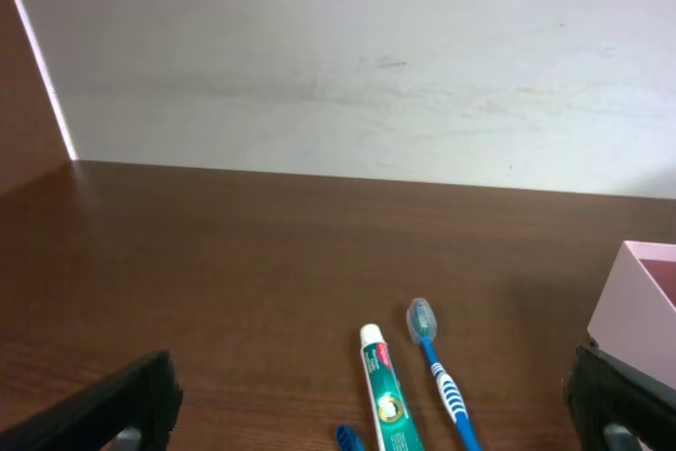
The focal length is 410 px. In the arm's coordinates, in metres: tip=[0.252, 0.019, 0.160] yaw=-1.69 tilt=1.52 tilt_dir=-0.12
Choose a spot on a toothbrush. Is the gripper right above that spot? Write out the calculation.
Toothbrush: at (421, 320)
Where the gripper would land: below the image
Error right in the image ≈ 0.042 m
Error up in the image ≈ 0.184 m
Image right, in the arm's axes = (cos(yaw), sin(yaw)) = (cos(-1.69), sin(-1.69)) = (-0.119, -0.993)
Image up, in the arm's axes = (-sin(yaw), cos(yaw)) = (0.993, -0.119)
Move = error right · image right + error up · image up = 0.042 · (-0.119, -0.993) + 0.184 · (0.993, -0.119) = (0.178, -0.064) m
Target = tip + move = (0.252, 0.019) + (0.178, -0.064) = (0.430, -0.045) m
Distance to move = √(0.178² + (-0.064)²) = 0.189 m
Lined up (within 0.02 m)? 0.189 ≥ 0.02, so no
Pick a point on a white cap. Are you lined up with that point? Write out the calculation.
White cap: at (371, 336)
Where the gripper would land: below the image
Error right in the image ≈ 0.003 m
Error up in the image ≈ 0.163 m
Image right, in the arm's axes = (cos(yaw), sin(yaw)) = (cos(-1.69), sin(-1.69)) = (-0.119, -0.993)
Image up, in the arm's axes = (-sin(yaw), cos(yaw)) = (0.993, -0.119)
Move = error right · image right + error up · image up = 0.003 · (-0.119, -0.993) + 0.163 · (0.993, -0.119) = (0.162, -0.022) m
Target = tip + move = (0.252, 0.019) + (0.162, -0.022) = (0.414, -0.003) m
Distance to move = √(0.162² + (-0.022)²) = 0.163 m
Lined up (within 0.02 m)? 0.163 ≥ 0.02, so no
